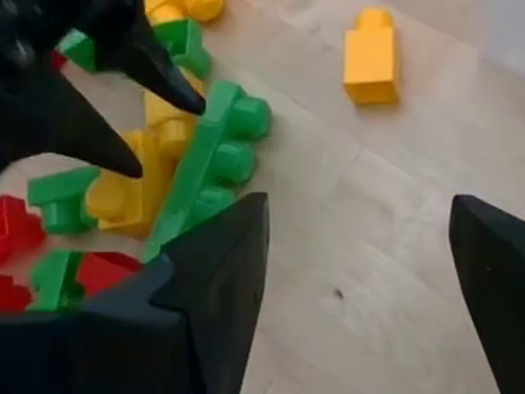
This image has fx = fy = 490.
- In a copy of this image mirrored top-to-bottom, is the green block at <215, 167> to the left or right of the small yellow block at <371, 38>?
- left
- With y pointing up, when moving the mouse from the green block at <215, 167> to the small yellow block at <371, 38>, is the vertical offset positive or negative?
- positive
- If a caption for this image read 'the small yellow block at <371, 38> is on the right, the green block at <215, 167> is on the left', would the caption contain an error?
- no
